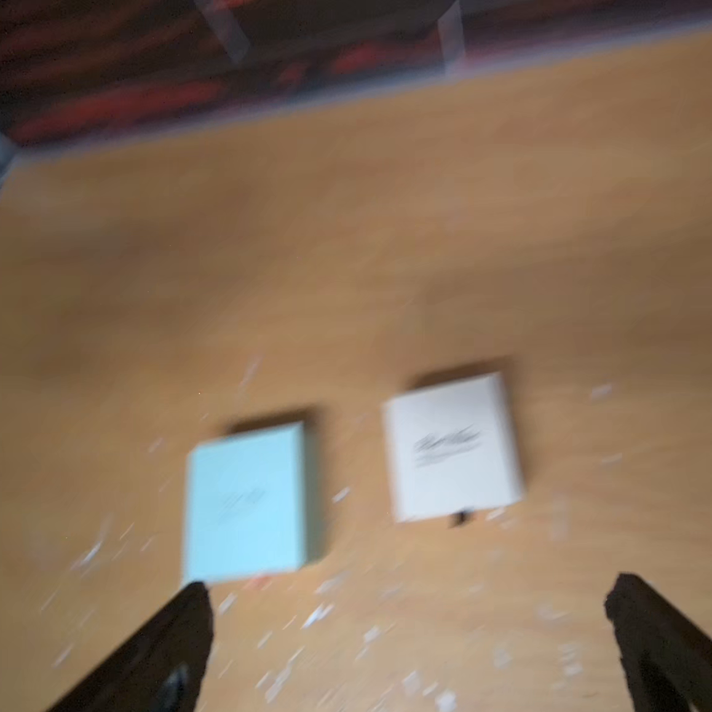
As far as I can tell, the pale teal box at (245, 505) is 30.1cm from the camera.
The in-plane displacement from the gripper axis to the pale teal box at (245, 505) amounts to 11.4cm to the left and 13.1cm down.
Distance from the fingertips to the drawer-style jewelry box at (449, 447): 18.5cm.
